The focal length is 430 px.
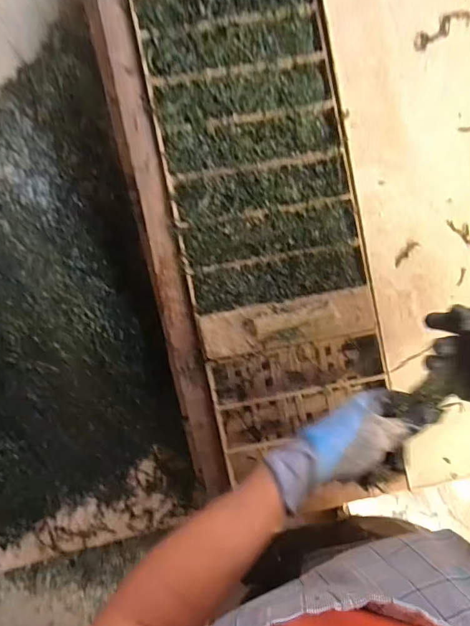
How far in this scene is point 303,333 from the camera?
54.9cm

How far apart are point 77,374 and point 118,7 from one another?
469 mm

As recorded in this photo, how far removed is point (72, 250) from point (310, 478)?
0.54 meters

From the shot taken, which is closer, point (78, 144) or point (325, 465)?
point (325, 465)

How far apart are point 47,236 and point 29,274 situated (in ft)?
0.40

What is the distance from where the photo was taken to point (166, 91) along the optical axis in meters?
0.65

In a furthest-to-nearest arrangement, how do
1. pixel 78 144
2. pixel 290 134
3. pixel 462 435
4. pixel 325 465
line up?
pixel 78 144 > pixel 290 134 > pixel 462 435 > pixel 325 465

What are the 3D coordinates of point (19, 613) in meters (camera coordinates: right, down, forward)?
(-0.636, 0.911, 1.215)

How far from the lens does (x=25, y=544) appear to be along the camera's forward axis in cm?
62.1

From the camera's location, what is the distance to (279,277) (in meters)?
0.58

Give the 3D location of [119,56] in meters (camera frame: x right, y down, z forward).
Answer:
(-0.130, -0.299, 0.661)

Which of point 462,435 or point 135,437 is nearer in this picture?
point 462,435

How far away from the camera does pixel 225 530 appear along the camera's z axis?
32.3 cm

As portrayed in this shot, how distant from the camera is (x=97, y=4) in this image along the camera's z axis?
2.270 ft

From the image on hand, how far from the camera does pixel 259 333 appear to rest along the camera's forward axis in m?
0.54

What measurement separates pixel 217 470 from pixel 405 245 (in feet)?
1.27

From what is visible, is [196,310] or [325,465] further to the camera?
[196,310]

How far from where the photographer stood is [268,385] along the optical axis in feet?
1.90

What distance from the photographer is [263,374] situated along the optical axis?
1.915ft

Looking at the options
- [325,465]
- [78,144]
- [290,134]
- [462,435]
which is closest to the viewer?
[325,465]

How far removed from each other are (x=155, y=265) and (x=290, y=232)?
18.0 cm

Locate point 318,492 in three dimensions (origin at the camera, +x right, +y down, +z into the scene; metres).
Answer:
(0.120, 0.264, 0.559)

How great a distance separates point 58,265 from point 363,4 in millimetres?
527
